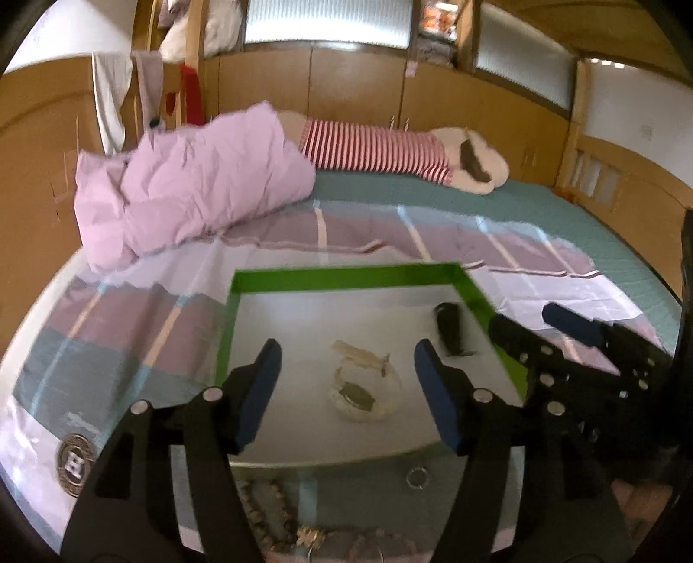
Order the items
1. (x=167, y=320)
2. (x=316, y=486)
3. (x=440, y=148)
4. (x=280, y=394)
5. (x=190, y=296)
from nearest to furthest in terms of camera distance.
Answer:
(x=316, y=486)
(x=280, y=394)
(x=167, y=320)
(x=190, y=296)
(x=440, y=148)

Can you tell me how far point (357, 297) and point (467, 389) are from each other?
0.240 metres

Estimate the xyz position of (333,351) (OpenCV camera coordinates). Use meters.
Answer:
(-0.014, 0.082, 0.278)

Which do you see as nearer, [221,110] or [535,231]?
[535,231]

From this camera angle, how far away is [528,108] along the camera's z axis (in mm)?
912

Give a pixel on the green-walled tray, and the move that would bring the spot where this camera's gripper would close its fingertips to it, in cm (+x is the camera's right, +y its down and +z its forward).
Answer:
(347, 279), offset (0.1, -2.9, 17.5)

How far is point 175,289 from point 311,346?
9.04 inches

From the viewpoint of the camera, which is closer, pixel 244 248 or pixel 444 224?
pixel 244 248

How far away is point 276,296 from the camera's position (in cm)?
30.0

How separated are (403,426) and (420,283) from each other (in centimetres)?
17.6

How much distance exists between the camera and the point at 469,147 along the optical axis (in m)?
0.795

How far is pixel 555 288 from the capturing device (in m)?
0.409

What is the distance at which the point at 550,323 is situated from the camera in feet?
0.521

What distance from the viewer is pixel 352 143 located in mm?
815

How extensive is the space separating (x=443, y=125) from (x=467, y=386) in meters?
1.210

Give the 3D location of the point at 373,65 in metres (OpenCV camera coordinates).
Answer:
(0.109, -0.841, 0.822)

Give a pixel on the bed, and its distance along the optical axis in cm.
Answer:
(542, 208), 81.9 cm

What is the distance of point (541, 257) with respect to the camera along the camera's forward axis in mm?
498

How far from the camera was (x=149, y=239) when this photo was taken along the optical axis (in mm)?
367
